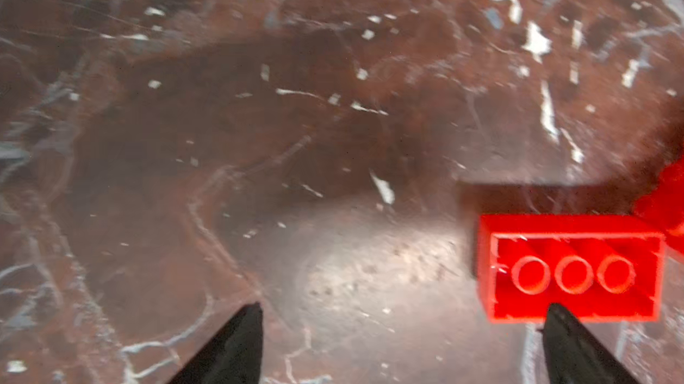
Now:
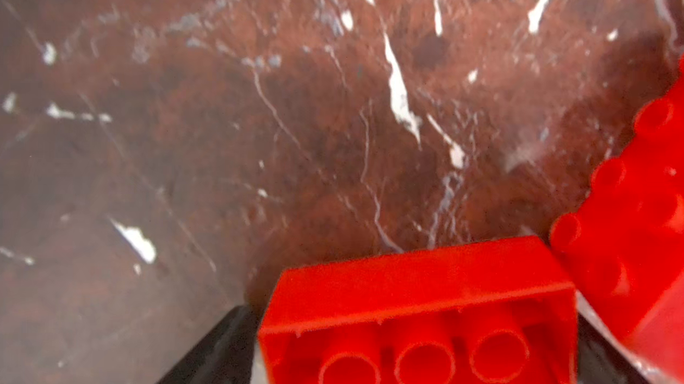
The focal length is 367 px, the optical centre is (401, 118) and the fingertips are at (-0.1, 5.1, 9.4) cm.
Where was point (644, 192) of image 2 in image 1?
out of view
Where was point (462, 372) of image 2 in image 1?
[594, 282]
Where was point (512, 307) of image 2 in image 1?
[624, 244]
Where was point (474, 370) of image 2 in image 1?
[601, 281]
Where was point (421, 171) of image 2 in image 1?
[555, 163]
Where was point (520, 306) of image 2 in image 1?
[628, 244]
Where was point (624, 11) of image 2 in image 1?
[679, 80]
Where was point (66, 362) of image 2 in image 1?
[321, 264]
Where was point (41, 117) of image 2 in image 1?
[348, 109]
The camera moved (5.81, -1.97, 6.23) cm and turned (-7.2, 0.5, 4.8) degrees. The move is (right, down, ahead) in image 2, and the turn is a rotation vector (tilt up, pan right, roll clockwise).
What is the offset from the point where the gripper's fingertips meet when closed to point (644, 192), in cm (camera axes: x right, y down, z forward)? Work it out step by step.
Match in image 1: out of view, so can't triangulate
Depth by eye: about 7.8 cm
Right of the camera = (x - centre x) * depth / focal length = (644 - 401) * 7.8 / 367 = 5.2 cm
Down from the camera = (y - centre y) * depth / focal length = (192 - 118) * 7.8 / 367 = 1.6 cm
From the fingertips = (right, down, depth) - fingertips = (5.2, 1.6, 7.8) - (-0.1, 5.1, 9.4) = (5.3, -3.5, -1.6) cm
Between the fingers? no
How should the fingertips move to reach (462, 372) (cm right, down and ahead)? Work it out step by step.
Match in image 1: (594, 282)
Lens distortion: small
With the camera's turn undone = (594, 282) rotated by (7.2, -0.5, -4.8) degrees = (592, 213)
Parallax in y = 213 - 372 = -159 px
Pixels from centre = 213 - 118 = 95 px
Depth = (focal length * move down - pixels from centre * move ahead) / parallax = (367 * (-1.97) - 95 * 6.23) / (-159) = (-722.99 - 591.85) / (-159) = -1314.84 / (-159) = 8.3 cm
Right of the camera: about 1.4 cm
Down from the camera: about 5.4 cm
From the fingertips = (right, down, depth) - fingertips = (1.4, 5.4, 8.3) - (-0.1, 5.1, 9.4) = (1.5, 0.3, -1.1) cm
Between the fingers? yes
